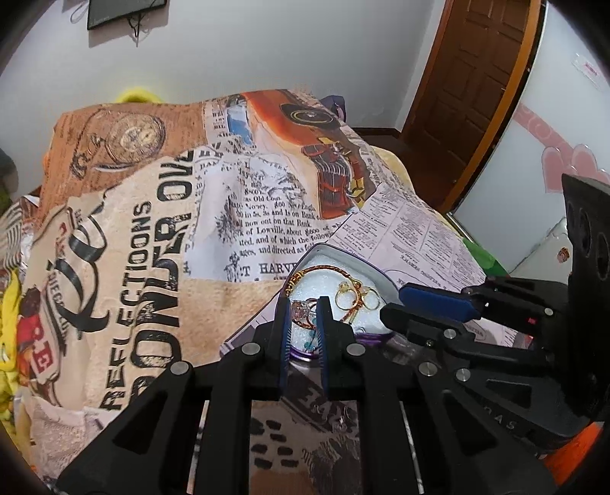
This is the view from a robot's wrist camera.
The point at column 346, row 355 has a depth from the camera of 76 millimeters.
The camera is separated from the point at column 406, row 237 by 265 millimeters.
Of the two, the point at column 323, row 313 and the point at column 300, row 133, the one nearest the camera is the point at column 323, row 313.
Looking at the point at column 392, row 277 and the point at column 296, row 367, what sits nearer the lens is the point at column 296, row 367.
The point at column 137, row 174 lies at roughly 217 millimeters from the camera.
